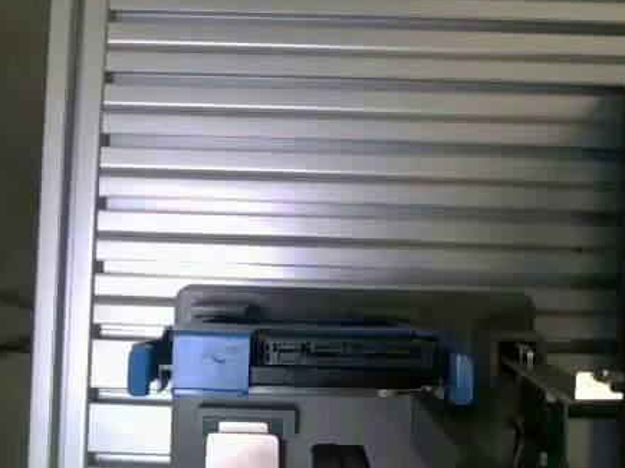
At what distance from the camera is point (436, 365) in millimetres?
195

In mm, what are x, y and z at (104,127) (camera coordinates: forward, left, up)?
(356, 133, 68)

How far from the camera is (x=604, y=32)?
1.195 feet

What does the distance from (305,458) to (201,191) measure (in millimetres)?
176

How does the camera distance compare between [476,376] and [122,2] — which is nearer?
[476,376]

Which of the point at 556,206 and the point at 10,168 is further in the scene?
the point at 10,168

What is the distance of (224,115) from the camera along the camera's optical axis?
358 millimetres

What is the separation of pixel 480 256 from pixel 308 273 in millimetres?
108

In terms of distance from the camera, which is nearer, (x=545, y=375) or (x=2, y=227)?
(x=545, y=375)

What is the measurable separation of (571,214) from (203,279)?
0.766 ft

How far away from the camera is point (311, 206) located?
1.168ft

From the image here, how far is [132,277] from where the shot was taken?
35.1 centimetres

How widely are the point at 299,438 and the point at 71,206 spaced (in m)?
0.20

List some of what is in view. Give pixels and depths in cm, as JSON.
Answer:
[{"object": "gpu", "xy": [542, 424], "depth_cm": 28.5}, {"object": "ribbed metal table", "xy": [367, 109], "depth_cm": 36.0}]

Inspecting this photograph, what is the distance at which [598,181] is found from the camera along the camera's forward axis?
0.36 metres

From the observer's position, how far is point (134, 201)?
1.164 feet

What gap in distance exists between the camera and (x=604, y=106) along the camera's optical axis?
0.36m

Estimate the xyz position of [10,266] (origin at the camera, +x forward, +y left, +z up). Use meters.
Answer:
(1.198, 0.655, -0.070)
